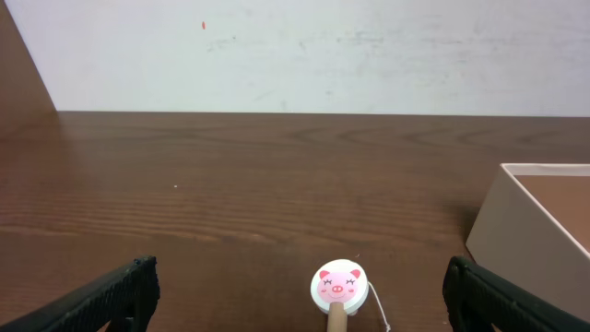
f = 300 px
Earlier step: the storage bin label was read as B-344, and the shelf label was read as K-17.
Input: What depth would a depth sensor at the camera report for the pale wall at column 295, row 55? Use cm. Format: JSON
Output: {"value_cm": 54.2}
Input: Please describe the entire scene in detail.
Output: A dark brown wood-grain surface stretches across the view, with a pale, slightly marked surface behind it. A round white item bearing a cartoon pig face lies near the bottom centre, and part of an open, light-coloured box is visible at the right. Two dark gripper fingers enter from the lower corners.
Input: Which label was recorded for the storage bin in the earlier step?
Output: B-344
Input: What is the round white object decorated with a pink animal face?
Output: It is a small white disc with a cartoon pig face, with a thin white cord at its side.
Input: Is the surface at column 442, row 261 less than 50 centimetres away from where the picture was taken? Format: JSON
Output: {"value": true}
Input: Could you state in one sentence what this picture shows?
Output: The picture shows a robot gripper's view of a brown wood-grain surface holding a small pig-faced item and part of an open box.
